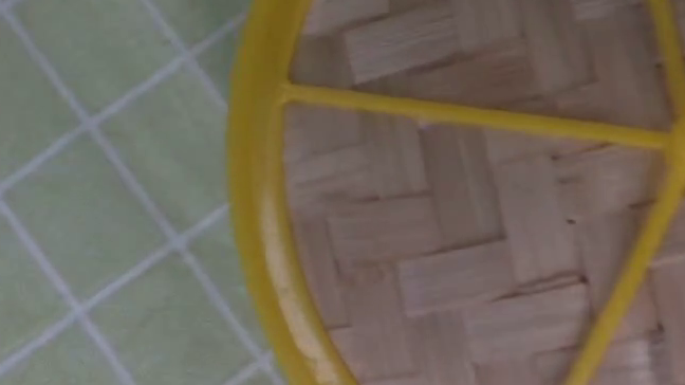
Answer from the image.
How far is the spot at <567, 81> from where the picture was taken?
Approx. 0.235 m

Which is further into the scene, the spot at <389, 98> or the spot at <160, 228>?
The spot at <160, 228>

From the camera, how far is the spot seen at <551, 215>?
Approx. 0.234 m

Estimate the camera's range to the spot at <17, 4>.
Approx. 0.326 m

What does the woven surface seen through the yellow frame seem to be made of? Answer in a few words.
Bamboo or thin wood strips

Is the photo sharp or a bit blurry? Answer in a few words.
A bit blurry

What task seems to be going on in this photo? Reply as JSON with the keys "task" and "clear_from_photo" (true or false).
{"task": "unknown", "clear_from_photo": false}

